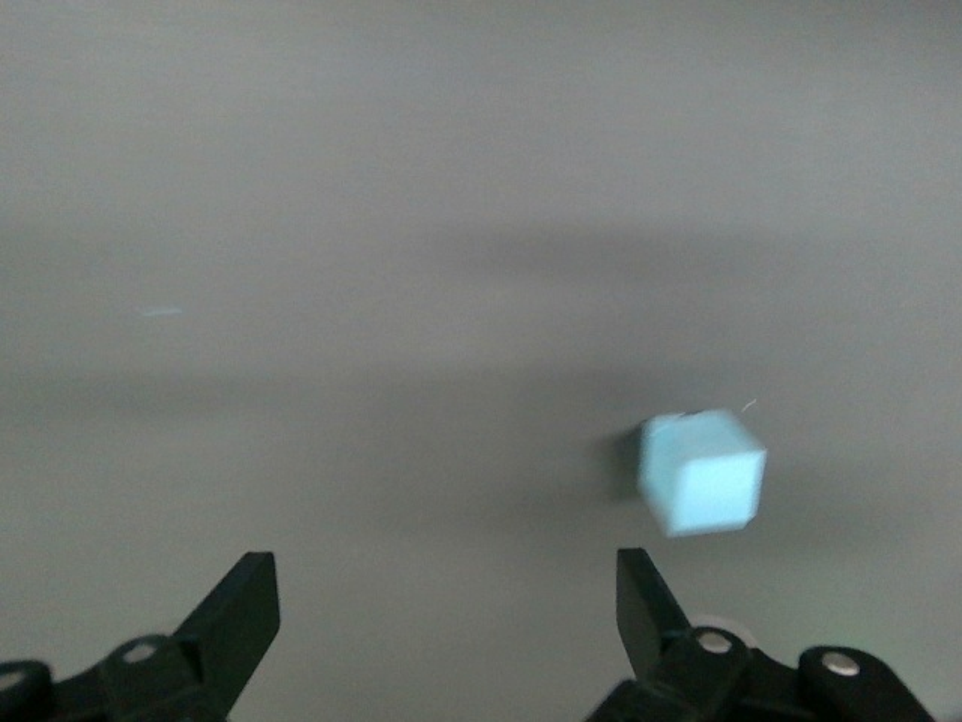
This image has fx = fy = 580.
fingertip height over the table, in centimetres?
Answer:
around 24.3 centimeters
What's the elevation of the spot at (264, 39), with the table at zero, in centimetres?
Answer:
around 0.0 centimeters
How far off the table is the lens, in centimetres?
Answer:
around 37.0 centimeters
